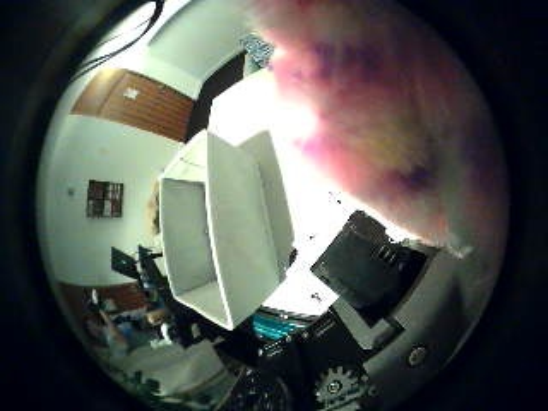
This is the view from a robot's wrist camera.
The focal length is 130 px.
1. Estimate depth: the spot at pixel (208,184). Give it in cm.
17.3 cm
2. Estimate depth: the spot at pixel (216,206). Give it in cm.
17.7 cm
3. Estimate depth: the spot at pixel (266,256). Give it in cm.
25.1 cm
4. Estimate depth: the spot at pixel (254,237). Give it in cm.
23.5 cm
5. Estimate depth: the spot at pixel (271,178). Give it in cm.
30.7 cm
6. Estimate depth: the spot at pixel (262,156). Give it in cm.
32.4 cm
